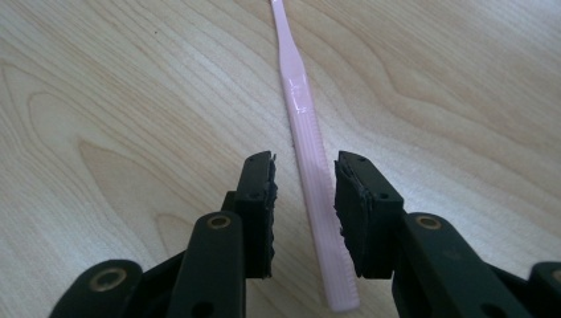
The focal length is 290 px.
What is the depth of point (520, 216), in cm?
12.3
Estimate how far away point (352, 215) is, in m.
0.085
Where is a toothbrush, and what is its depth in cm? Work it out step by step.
Position in the image: (307, 139)
Edge pixels: (296, 158), (325, 152)
Apparent span = √((325 − 296)² + (158 − 152)²) = 30 px
True span ≈ 1.4 cm
Depth = focal length × true span / apparent span = 290 × 1.4 / 30 = 13.5 cm
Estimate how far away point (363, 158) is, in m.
0.096
